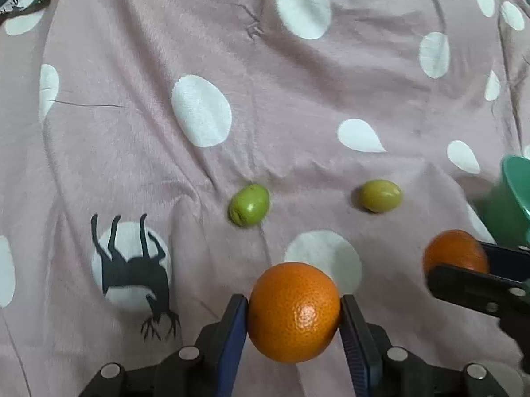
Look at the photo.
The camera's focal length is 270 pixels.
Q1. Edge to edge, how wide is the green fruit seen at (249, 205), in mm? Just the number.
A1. 35

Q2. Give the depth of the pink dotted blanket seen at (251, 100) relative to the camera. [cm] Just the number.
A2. 25.1

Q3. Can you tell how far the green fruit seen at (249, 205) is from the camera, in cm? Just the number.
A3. 23.4

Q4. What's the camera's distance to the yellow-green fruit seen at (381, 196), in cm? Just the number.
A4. 25.8

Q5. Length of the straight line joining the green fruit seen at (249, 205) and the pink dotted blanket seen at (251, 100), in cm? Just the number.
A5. 11.2

